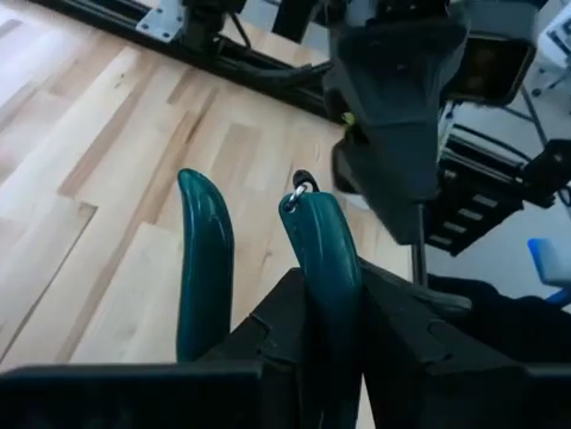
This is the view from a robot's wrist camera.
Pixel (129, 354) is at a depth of 13in.
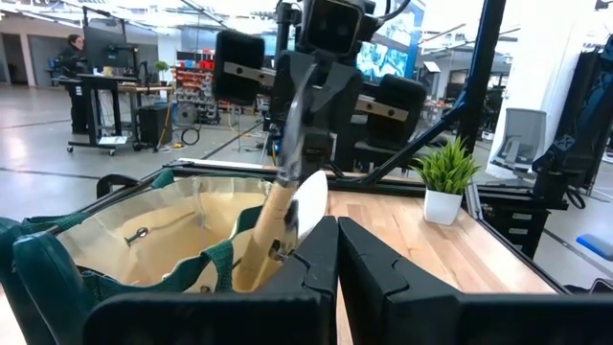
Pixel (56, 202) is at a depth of 85in.
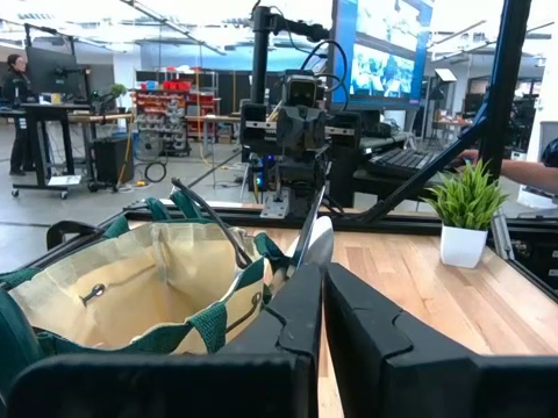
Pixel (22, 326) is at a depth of 5in.
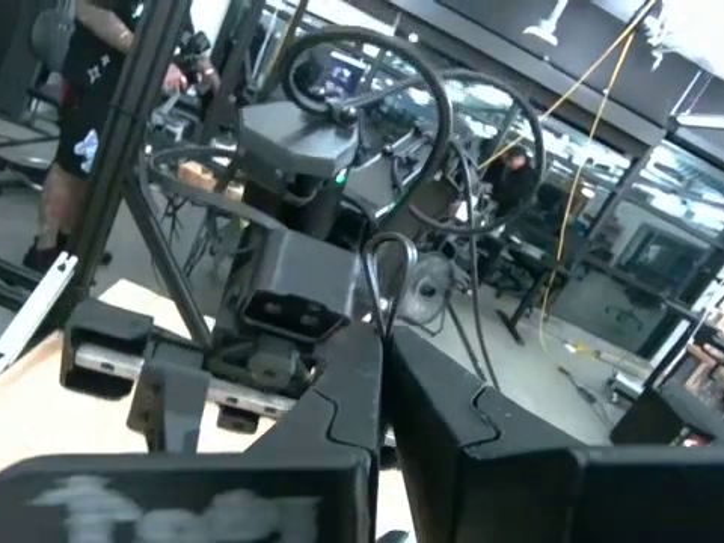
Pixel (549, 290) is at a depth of 194in.
